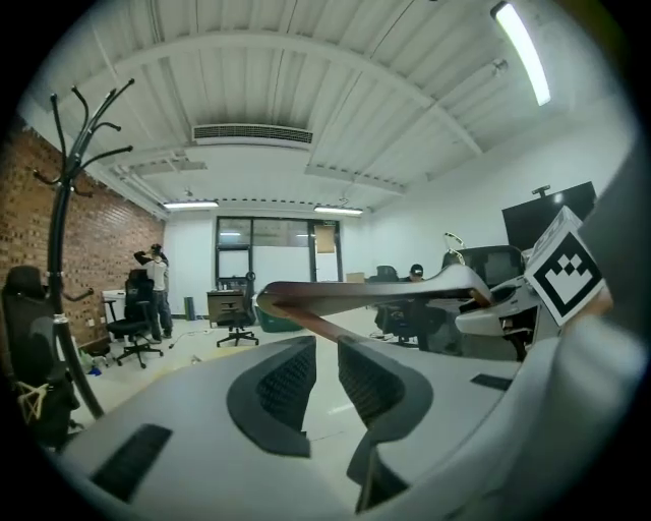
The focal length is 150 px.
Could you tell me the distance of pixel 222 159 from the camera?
80.83 inches

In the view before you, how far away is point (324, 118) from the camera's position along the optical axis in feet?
6.43

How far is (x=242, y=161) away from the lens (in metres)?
2.22

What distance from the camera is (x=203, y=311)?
163.90 inches

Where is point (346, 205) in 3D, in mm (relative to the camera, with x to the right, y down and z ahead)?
(817, -2032, 5641)

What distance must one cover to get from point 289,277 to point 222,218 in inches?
127.99

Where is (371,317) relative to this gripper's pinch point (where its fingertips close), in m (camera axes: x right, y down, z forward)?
(1.382, 1.684, 4.221)

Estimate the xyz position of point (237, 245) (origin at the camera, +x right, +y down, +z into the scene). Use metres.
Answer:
(-3.030, -0.467, 5.021)

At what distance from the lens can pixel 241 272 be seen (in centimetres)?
502.6

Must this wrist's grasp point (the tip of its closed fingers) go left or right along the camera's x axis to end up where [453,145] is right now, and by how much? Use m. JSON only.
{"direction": "right", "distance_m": 2.574}

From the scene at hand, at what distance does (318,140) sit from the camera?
8.055 ft

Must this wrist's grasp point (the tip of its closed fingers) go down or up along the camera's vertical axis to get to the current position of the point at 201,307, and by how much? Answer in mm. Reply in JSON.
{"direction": "down", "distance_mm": 1521}

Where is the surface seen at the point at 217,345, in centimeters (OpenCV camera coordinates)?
(-214.0, 172.6, 251.8)

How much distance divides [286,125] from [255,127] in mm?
634

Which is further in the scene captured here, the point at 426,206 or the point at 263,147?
the point at 426,206

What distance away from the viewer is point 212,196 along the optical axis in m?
4.03

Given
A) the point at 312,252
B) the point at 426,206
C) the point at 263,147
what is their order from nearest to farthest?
the point at 263,147 < the point at 426,206 < the point at 312,252

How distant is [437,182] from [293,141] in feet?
11.68

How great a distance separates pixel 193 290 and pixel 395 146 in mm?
6673

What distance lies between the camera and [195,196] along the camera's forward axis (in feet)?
12.44

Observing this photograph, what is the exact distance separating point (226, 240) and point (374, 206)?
5.63m

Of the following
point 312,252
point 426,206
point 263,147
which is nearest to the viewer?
point 263,147

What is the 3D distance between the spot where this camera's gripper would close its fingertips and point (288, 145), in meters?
2.61

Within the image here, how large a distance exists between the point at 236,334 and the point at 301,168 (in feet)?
11.60

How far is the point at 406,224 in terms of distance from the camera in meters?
4.39

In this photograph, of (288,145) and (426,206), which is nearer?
(288,145)

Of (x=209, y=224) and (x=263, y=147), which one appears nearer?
(x=263, y=147)
